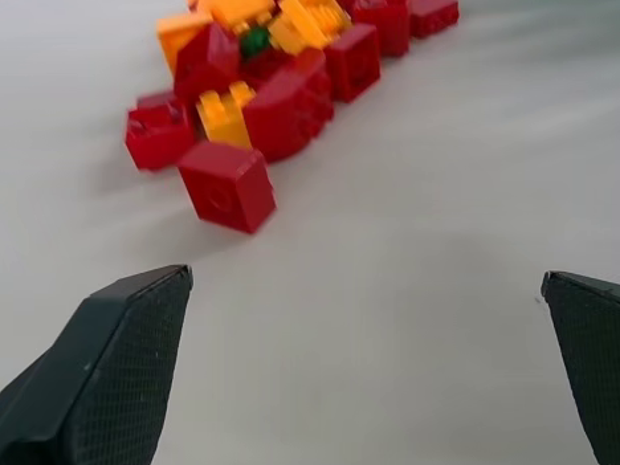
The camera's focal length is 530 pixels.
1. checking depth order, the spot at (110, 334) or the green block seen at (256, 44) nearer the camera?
the spot at (110, 334)
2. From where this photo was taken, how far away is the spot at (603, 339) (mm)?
78 mm
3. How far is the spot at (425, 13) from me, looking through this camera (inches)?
12.1 in
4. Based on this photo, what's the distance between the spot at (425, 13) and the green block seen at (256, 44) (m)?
0.102 m
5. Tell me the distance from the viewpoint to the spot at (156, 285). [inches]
3.4 in
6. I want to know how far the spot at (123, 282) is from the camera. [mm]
86 mm
